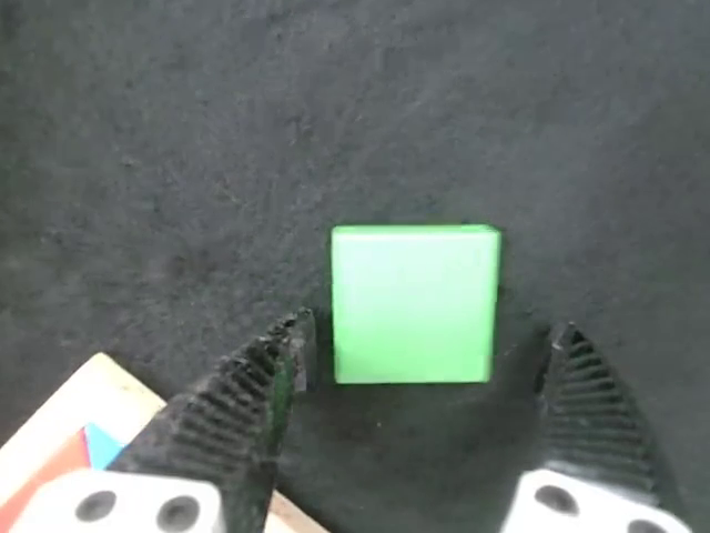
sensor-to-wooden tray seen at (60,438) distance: 12.4 cm
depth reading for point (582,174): 11.6 cm
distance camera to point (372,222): 11.7 cm
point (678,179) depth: 11.8 cm
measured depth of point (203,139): 10.9 cm
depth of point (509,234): 11.9 cm
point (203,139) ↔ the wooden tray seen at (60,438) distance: 8.1 cm
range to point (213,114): 10.8 cm
